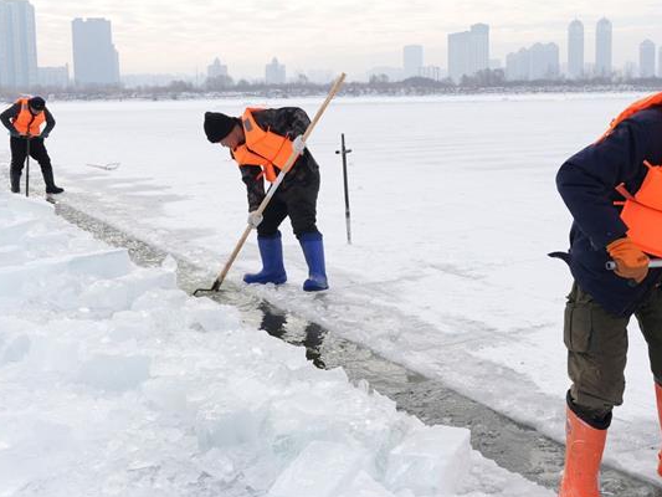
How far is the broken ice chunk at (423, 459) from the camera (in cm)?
331.1
